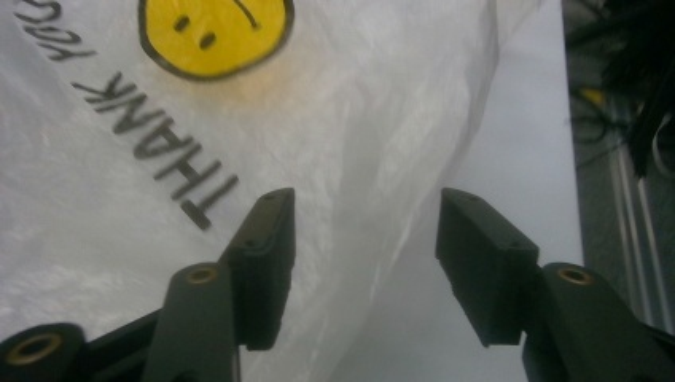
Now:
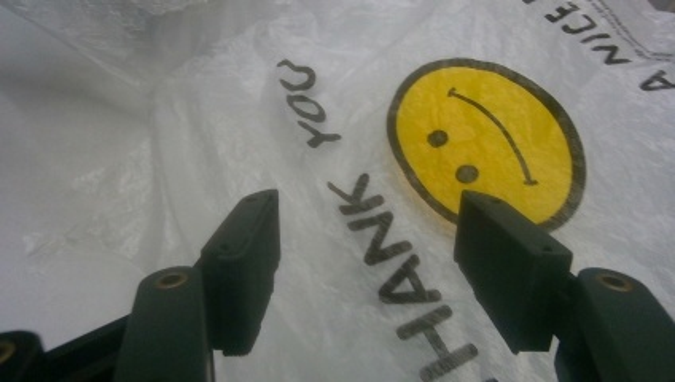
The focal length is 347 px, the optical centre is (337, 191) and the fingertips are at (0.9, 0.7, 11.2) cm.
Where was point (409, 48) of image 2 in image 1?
out of view
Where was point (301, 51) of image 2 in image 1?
out of view
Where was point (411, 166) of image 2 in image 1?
[160, 53]
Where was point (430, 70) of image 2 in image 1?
out of view
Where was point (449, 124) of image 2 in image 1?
[188, 7]
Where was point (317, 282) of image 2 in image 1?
[75, 163]
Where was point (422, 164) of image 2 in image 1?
[169, 48]
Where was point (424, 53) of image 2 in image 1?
out of view
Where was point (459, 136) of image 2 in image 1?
[197, 13]
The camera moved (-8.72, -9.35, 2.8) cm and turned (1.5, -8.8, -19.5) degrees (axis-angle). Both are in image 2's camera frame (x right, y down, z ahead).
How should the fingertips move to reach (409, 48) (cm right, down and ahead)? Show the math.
In image 1: out of view, so can't triangulate
Estimated depth: about 25.0 cm
Right of the camera = (x - centre x) * depth / focal length = (409 - 337) * 25.0 / 347 = 5.2 cm
Down from the camera = (y - centre y) * depth / focal length = (48 - 191) * 25.0 / 347 = -10.3 cm
From the fingertips = (right, down, depth) - fingertips = (5.2, -10.3, 25.0) - (0.9, 0.7, 11.2) = (4.3, -11.0, 13.8) cm
Is that point where the fingertips would close? no
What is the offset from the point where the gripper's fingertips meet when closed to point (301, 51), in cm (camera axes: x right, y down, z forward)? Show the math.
In image 1: out of view, so can't triangulate
Estimated depth: about 25.4 cm
Right of the camera = (x - centre x) * depth / focal length = (301 - 337) * 25.4 / 347 = -2.6 cm
Down from the camera = (y - centre y) * depth / focal length = (51 - 191) * 25.4 / 347 = -10.2 cm
From the fingertips = (right, down, depth) - fingertips = (-2.6, -10.2, 25.4) - (0.9, 0.7, 11.2) = (-3.5, -10.9, 14.2) cm
Is that point where the fingertips would close? no
